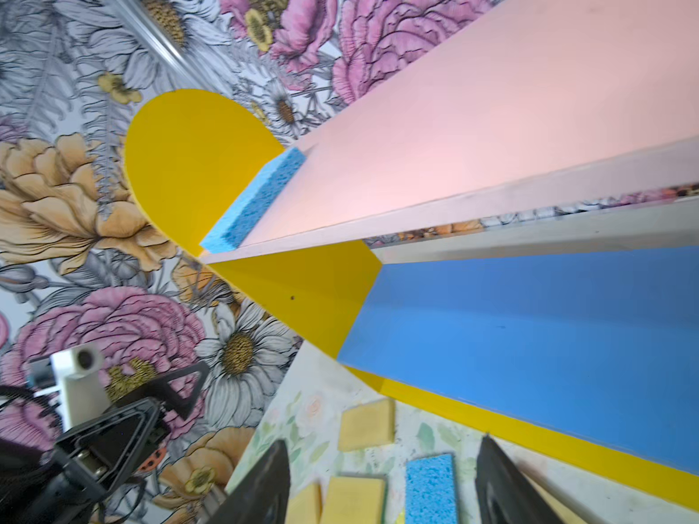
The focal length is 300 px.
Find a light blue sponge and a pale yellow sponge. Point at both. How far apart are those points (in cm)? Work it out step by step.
Light blue sponge: pixel (430, 485), depth: about 43.3 cm
Pale yellow sponge: pixel (368, 420), depth: about 56.2 cm
Difference across the image: about 10.2 cm
Depth difference = 56.2 - 43.3 = 12.9 cm
Total distance = sqrt(difference across the image^2 + depth difference^2) = sqrt(10.2^2 + 12.9^2) = 16.4 cm
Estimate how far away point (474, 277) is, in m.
0.44
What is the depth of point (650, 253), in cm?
31.6
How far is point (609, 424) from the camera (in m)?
0.26
